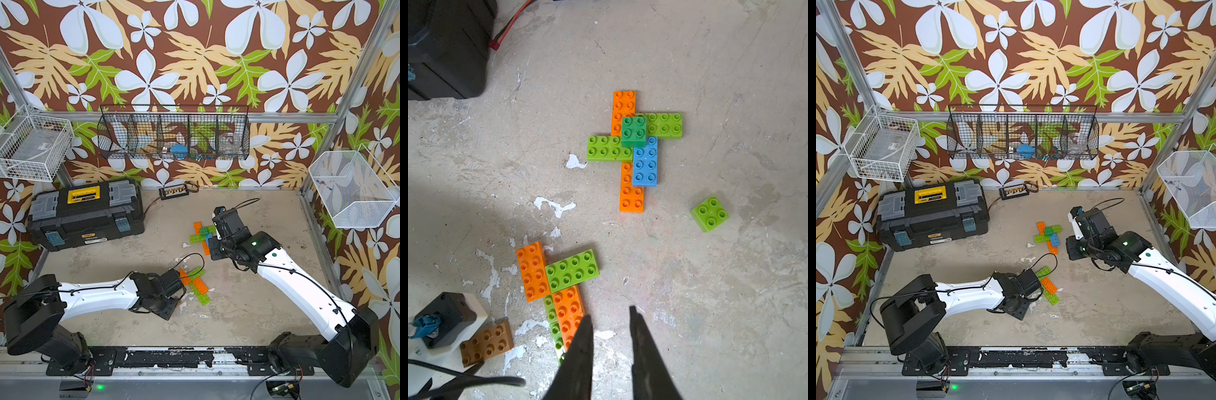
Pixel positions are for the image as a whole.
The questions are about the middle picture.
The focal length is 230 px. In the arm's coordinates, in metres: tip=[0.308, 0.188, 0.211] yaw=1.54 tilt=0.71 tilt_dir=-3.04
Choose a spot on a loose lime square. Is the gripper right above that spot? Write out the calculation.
Loose lime square: at (709, 213)
Going straight down, the gripper lands at: (628, 281)
Error right in the picture: about 0.101 m
Error up in the picture: about 0.078 m
Picture right, in the arm's axes = (cos(yaw), sin(yaw)) = (cos(1.54), sin(1.54)) = (0.031, 1.000)
Picture up, in the arm's axes = (-sin(yaw), cos(yaw)) = (-1.000, 0.031)
Move = error right * picture right + error up * picture up = 0.101 * (0.031, 1.000) + 0.078 * (-1.000, 0.031) = (-0.075, 0.103) m
Goal = tip + move = (0.308, 0.188) + (-0.075, 0.103) = (0.233, 0.291) m
Length of the move = sqrt((-0.075)^2 + 0.103^2) = 0.127 m
Lined up (within 0.02 m)? 0.127 >= 0.02, so no
